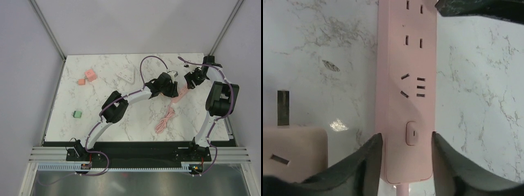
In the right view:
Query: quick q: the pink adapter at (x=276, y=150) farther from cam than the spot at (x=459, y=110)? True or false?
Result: false
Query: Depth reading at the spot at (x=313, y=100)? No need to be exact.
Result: 161 mm from the camera.
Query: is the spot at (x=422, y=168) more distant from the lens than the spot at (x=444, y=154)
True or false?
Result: true
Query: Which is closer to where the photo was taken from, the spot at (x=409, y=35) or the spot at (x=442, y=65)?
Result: The spot at (x=409, y=35) is nearer.
